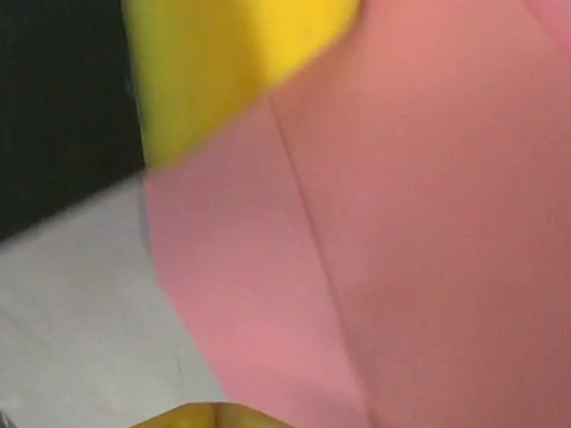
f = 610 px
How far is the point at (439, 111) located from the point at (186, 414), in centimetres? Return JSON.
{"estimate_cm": 5.4}
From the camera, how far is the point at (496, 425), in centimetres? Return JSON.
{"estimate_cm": 9.4}
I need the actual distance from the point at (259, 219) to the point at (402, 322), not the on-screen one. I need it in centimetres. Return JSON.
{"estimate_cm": 3.1}
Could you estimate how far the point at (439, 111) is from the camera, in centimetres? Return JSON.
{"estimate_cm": 8.4}
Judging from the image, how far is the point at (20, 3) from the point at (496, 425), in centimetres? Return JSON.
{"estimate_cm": 8.6}
